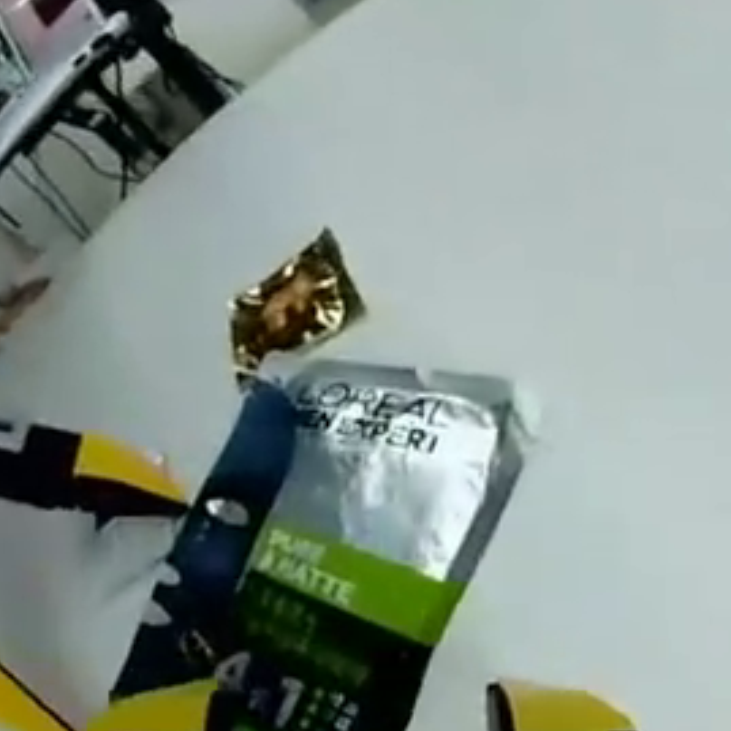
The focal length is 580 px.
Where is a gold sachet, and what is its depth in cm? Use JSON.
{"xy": [286, 292], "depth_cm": 25.4}
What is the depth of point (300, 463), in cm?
19.9
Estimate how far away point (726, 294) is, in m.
0.15
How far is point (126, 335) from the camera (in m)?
0.32
